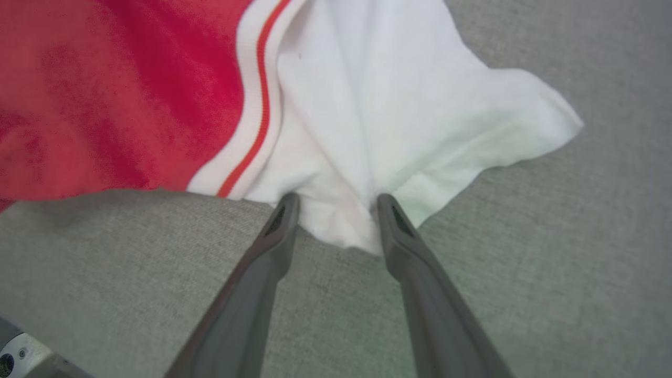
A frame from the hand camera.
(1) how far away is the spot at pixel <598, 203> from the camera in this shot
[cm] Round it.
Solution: 11 cm
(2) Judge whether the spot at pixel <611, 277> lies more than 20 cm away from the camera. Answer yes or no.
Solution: No
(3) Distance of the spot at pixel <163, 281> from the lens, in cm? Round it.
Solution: 11 cm
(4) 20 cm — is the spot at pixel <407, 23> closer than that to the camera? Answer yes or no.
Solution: Yes
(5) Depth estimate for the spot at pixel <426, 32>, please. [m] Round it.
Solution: 0.12 m
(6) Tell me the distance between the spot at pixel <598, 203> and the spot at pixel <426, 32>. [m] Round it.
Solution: 0.11 m
